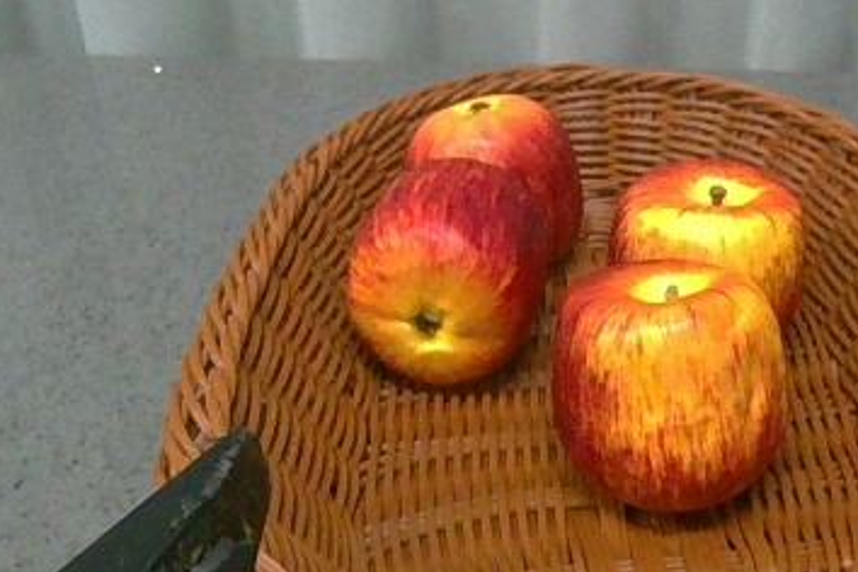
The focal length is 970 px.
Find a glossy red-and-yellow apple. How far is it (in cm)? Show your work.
Position in the image: (512, 132)
Edges: (440, 110), (582, 203)
Apparent size = sqrt((582 - 440)**2 + (203 - 110)**2) = 170 px
Physical size ~ 6.8 cm
Distance = focal length * physical size / apparent size = 970 * 6.8 / 170 = 38.8 cm
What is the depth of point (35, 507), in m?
0.297
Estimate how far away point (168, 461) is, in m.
0.223
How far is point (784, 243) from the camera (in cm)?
31.8
